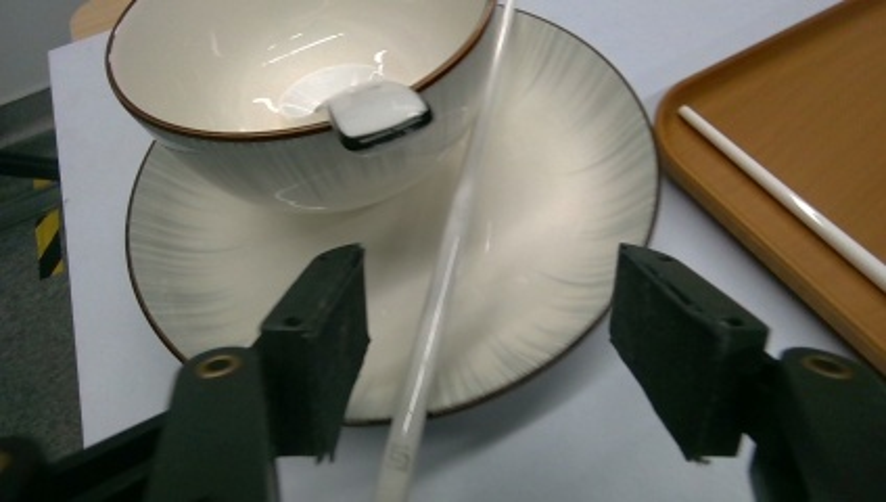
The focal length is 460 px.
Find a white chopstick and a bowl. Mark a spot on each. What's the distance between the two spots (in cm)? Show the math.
White chopstick: pixel (859, 256), depth ~ 14.7 cm
Bowl: pixel (228, 67), depth ~ 15.9 cm
Difference across the image ~ 22.1 cm
Depth difference = 15.9 - 14.7 = 1.2 cm
Straight-line distance = sqrt(difference across the image**2 + depth difference**2) = sqrt(22.1**2 + 1.2**2) = 22.1 cm
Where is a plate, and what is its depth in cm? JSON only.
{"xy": [220, 252], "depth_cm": 16.5}
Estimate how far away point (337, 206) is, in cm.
13.4
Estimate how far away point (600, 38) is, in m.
0.221
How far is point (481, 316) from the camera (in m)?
0.147
